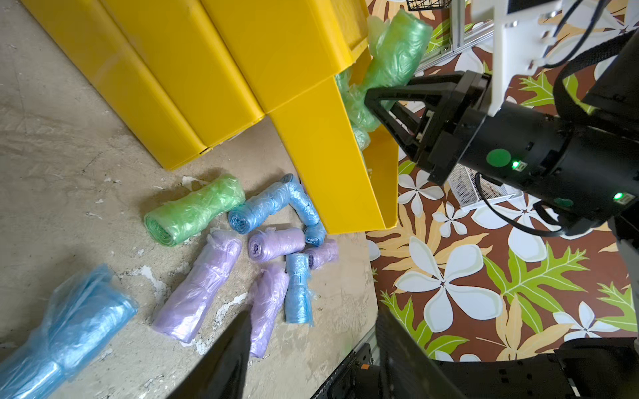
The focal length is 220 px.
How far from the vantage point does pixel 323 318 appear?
0.439 m

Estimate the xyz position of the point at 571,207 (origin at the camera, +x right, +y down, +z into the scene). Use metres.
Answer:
(0.195, 0.008, 0.172)

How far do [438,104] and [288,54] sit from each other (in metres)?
0.128

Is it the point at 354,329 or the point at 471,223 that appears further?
the point at 471,223

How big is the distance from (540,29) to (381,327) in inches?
7.62

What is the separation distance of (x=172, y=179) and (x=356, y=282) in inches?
19.55

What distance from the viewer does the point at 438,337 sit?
0.657m

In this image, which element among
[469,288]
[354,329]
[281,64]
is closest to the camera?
[281,64]

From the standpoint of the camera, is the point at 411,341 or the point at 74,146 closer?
the point at 411,341

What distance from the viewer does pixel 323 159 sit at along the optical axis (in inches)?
6.94

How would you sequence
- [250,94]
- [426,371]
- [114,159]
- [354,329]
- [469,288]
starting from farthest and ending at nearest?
[469,288], [354,329], [114,159], [250,94], [426,371]

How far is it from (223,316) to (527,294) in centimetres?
71.4

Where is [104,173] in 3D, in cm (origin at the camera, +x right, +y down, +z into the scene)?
(-19.3, -1.9, 20.2)

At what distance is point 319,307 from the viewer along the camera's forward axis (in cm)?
43.3

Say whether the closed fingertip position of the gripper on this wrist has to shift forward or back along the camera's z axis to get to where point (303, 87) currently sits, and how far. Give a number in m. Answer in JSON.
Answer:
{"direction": "forward", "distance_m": 0.053}

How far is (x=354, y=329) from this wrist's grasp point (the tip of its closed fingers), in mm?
511

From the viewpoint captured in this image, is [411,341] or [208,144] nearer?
[411,341]

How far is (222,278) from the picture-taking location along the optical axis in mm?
245

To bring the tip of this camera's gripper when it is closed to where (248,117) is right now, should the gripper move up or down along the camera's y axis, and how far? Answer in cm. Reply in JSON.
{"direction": "up", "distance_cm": 10.7}

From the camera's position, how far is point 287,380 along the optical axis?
0.330 metres

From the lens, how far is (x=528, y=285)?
566mm

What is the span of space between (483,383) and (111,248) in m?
0.494

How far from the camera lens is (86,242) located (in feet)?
0.602

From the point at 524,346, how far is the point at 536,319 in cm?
7.2

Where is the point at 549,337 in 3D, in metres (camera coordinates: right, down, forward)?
(0.556, 0.317, 0.535)

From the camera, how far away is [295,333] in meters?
0.364

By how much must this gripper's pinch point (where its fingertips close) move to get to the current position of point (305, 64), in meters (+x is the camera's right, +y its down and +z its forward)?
(-0.008, -0.128, 0.045)
